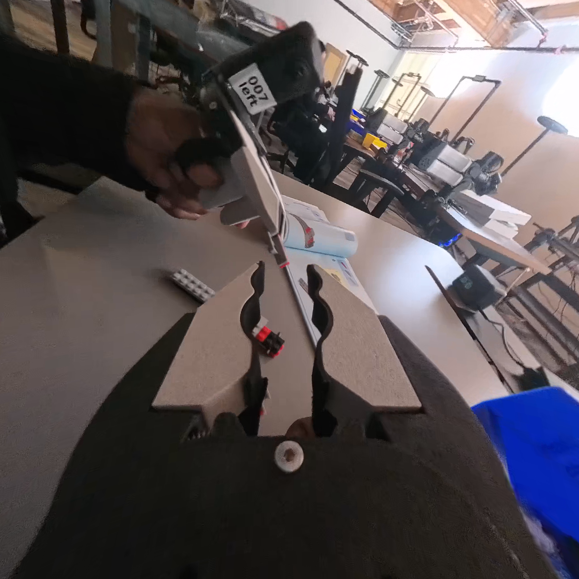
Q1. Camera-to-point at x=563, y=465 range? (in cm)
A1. 20.5 centimetres

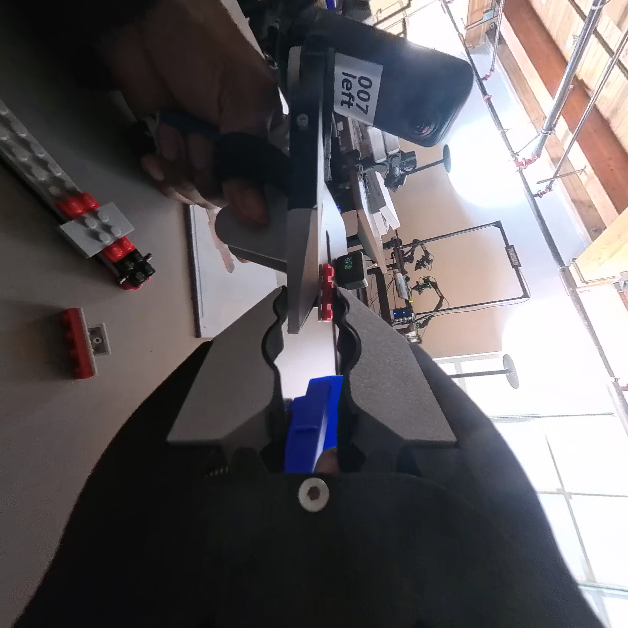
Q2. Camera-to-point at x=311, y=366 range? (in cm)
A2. 36.8 centimetres

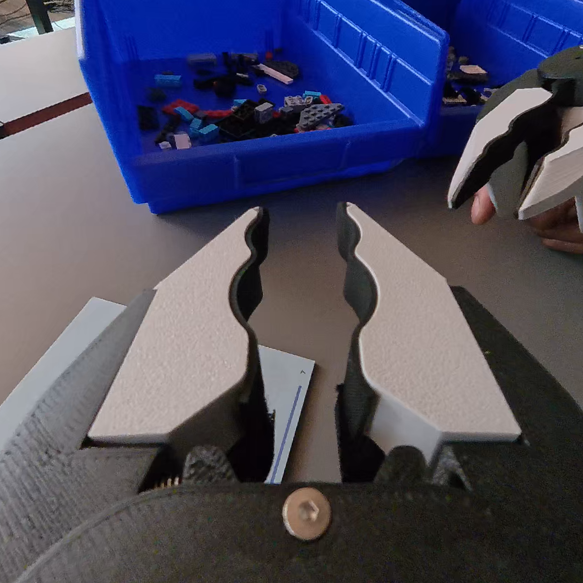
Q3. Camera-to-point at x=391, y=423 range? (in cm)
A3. 7.0 centimetres

